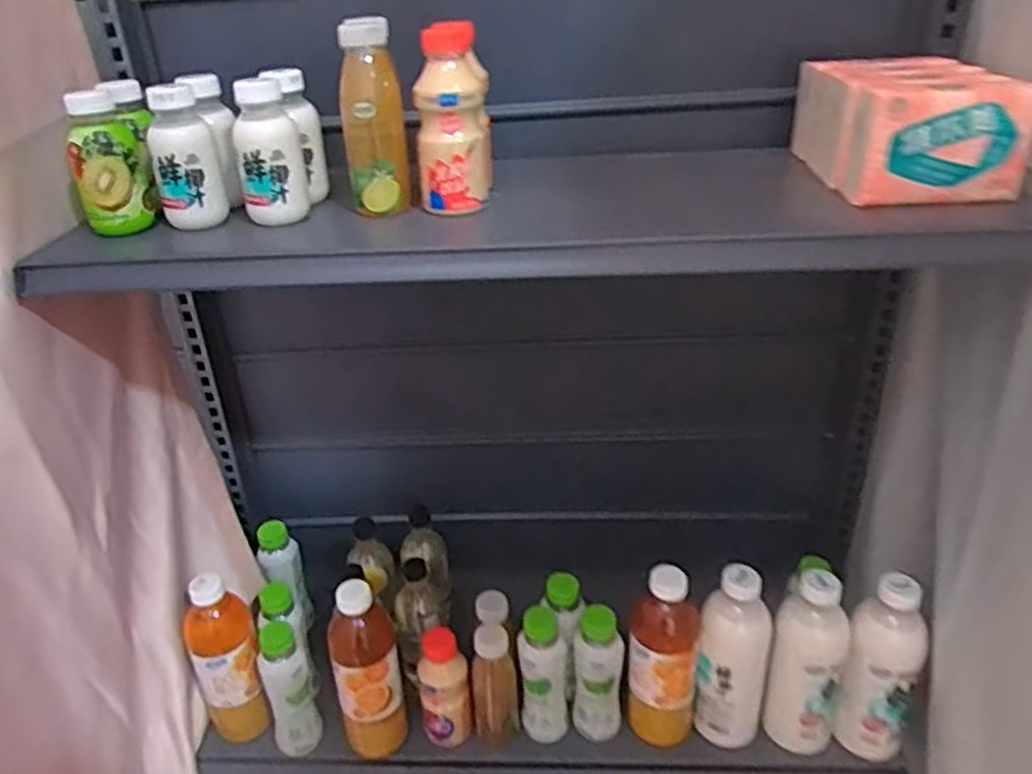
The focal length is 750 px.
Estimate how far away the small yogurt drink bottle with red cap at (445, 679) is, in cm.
95.2
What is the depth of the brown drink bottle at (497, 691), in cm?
94.9
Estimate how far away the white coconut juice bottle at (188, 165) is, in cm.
68.8
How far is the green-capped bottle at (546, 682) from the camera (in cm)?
94.3
